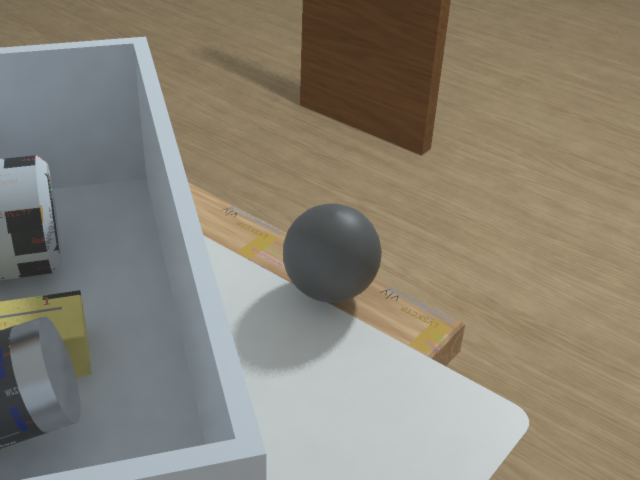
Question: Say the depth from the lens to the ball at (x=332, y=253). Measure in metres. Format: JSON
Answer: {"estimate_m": 0.55}

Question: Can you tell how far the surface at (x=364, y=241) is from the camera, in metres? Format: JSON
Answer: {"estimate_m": 0.56}

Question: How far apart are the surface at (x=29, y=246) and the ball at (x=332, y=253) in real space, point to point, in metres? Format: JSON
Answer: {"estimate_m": 0.19}

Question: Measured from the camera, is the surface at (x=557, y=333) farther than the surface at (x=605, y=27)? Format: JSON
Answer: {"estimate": false}

